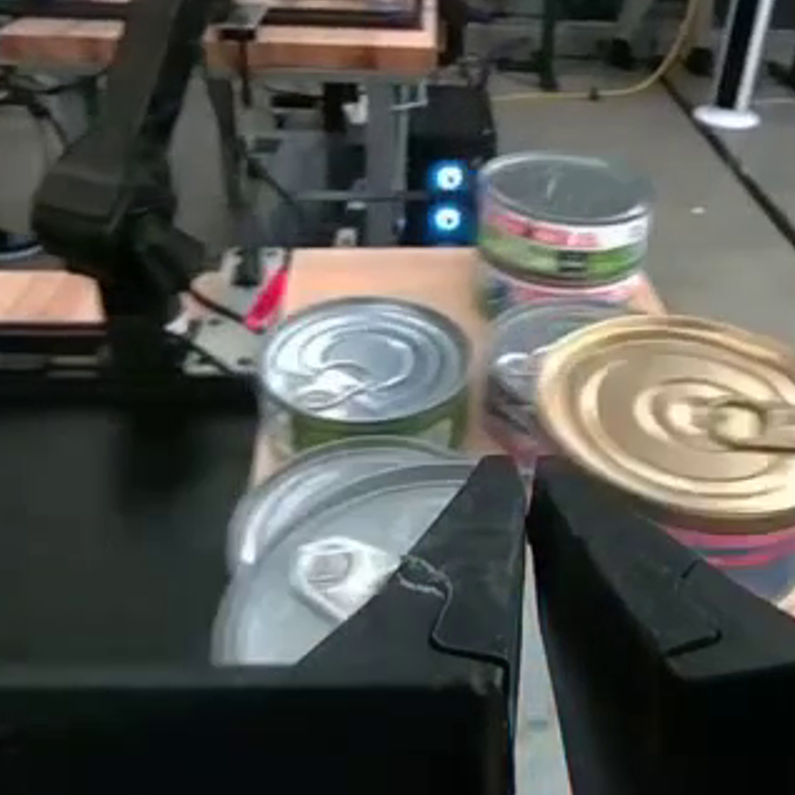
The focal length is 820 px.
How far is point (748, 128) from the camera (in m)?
3.722
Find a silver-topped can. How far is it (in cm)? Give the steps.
Pixel: (321, 473)
Edge pixels: (227, 533), (416, 440)
Size in pixels = sqrt((416 - 227)**2 + (533 - 440)**2) = 211 px
Actual size ~ 6.9 cm
Distance = focal length * actual size / size in pixels = 820 * 6.9 / 211 = 26.8 cm
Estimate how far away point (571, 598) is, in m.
0.083
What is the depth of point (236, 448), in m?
0.546
